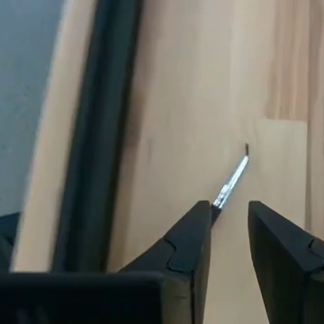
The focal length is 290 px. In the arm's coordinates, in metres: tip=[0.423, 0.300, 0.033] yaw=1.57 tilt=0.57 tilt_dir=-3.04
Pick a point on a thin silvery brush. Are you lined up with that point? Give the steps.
Thin silvery brush: pixel (229, 184)
Where the gripper would land: (230, 218)
Error right in the picture ≈ 0.000 m
Error up in the picture ≈ 0.017 m
Picture right, in the arm's axes = (cos(yaw), sin(yaw)) = (cos(1.57), sin(1.57)) = (0.001, 1.000)
Picture up, in the arm's axes = (-sin(yaw), cos(yaw)) = (-1.000, 0.001)
Move = error right × picture right + error up × picture up = 0.000 × (0.001, 1.000) + 0.017 × (-1.000, 0.001) = (-0.017, 0.000) m
Target = tip + move = (0.423, 0.300) + (-0.017, 0.000) = (0.406, 0.300) m
Length of the move = √((-0.017)² + 0.000²) = 0.017 m
Lined up (within 0.02 m)? 0.017 < 0.02, so yes
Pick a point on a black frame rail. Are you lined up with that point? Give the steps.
Black frame rail: pixel (99, 135)
Where the gripper would land: (230, 218)
Error right in the picture ≈ -0.061 m
Error up in the picture ≈ 0.038 m
Picture right, in the arm's axes = (cos(yaw), sin(yaw)) = (cos(1.57), sin(1.57)) = (0.001, 1.000)
Picture up, in the arm's axes = (-sin(yaw), cos(yaw)) = (-1.000, 0.001)
Move = error right × picture right + error up × picture up = -0.061 × (0.001, 1.000) + 0.038 × (-1.000, 0.001) = (-0.038, -0.061) m
Target = tip + move = (0.423, 0.300) + (-0.038, -0.061) = (0.385, 0.239) m
Length of the move = √((-0.038)² + (-0.061)²) = 0.072 m
Lined up (within 0.02 m)? 0.072 ≥ 0.02, so no
